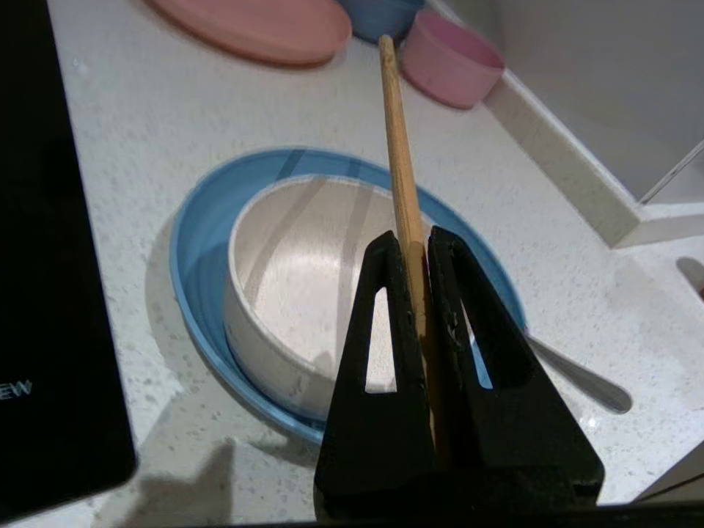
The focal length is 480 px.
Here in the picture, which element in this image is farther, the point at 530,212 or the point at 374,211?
the point at 530,212

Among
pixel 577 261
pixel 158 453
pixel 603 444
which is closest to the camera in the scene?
pixel 158 453

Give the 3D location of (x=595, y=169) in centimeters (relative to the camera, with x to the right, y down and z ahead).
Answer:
(25.1, -9.8, 47.4)

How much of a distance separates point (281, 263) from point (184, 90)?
0.178 m

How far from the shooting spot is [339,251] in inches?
10.22

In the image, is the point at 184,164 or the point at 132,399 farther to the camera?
the point at 184,164

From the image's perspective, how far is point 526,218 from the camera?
17.21 inches

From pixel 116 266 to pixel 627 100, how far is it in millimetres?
463

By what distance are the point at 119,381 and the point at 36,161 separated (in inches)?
5.13

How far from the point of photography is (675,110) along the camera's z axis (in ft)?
1.333

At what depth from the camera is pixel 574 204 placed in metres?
0.498

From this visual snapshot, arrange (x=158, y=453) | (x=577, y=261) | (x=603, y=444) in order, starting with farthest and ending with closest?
(x=577, y=261), (x=603, y=444), (x=158, y=453)

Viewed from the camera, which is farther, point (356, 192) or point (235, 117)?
point (235, 117)

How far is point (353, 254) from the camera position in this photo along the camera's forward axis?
0.263 m

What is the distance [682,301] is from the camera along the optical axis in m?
0.460

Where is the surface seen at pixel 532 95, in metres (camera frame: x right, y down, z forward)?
(0.210, -0.197, 0.542)

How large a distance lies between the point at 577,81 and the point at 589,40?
40 millimetres

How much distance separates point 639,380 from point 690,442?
5.1 cm

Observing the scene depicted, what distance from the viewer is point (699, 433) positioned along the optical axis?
0.327 metres

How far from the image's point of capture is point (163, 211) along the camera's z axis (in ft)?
0.877

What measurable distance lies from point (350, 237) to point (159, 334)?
104 millimetres

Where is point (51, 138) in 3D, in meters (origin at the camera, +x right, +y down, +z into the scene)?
(-0.160, -0.067, 0.262)

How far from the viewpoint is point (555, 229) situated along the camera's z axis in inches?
17.59
